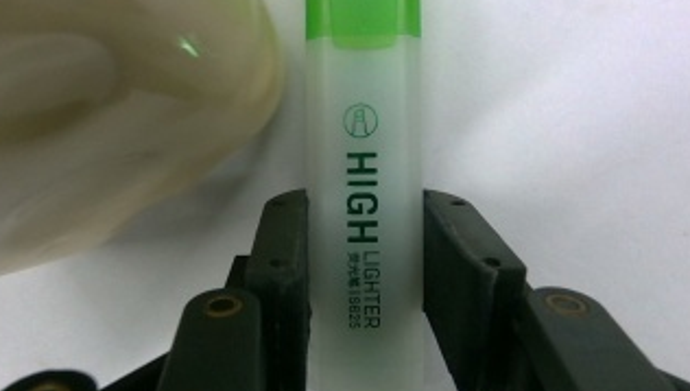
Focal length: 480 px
**Question:** What distance separates the point at (529, 271) from the point at (579, 20)? (Unit: centimetres) Answer in JSON.
**Answer:** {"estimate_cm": 6.4}

**Question:** which is nearer, the point at (601, 27) or the green highlighter seen at (365, 153)
Answer in JSON.
**Answer:** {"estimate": "green highlighter seen at (365, 153)"}

**Question:** Depth reading at the point at (304, 204)? (Unit: centimetres) Answer in JSON.
**Answer:** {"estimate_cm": 9.5}

